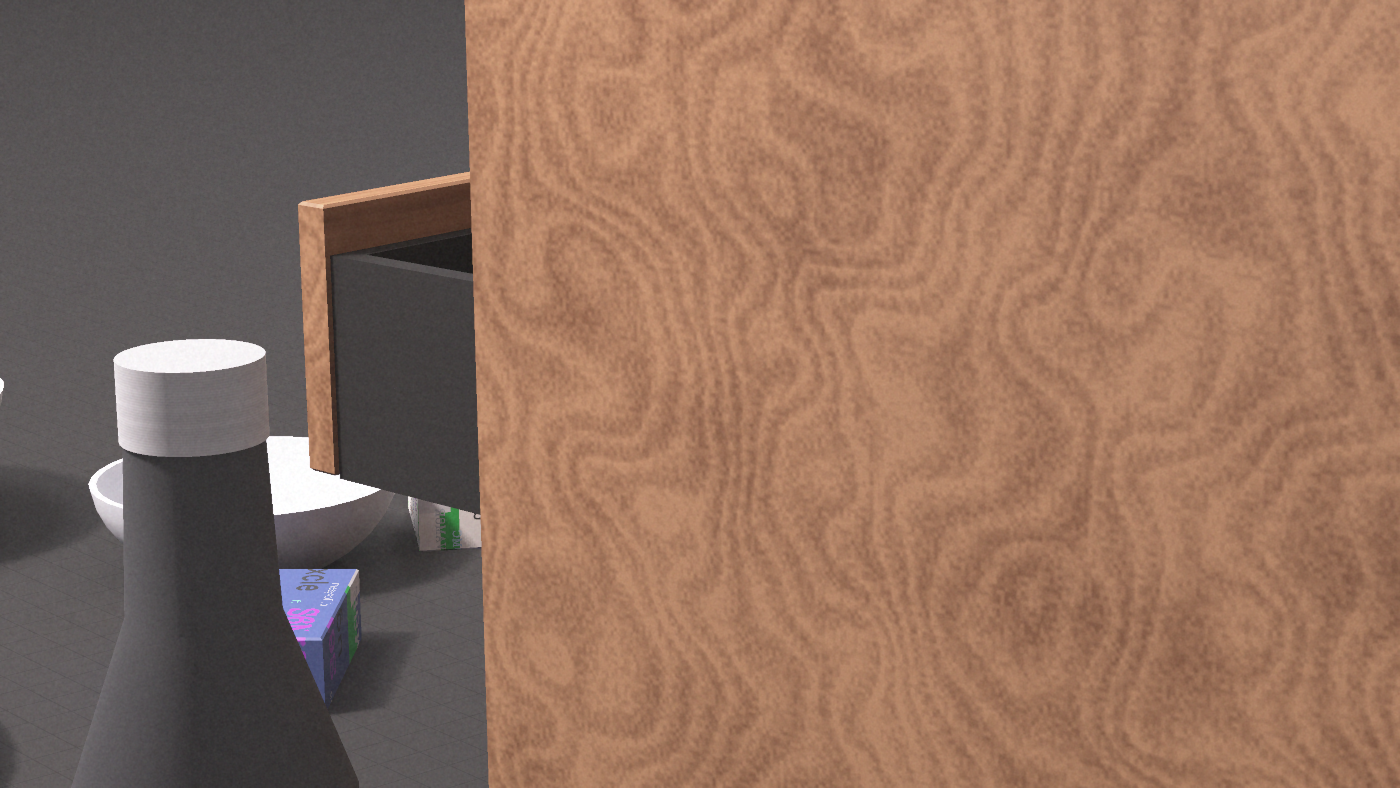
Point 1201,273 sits 66.9 centimeters from the camera.
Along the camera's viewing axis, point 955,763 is 74.7 centimeters out.
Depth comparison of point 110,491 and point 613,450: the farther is point 110,491.
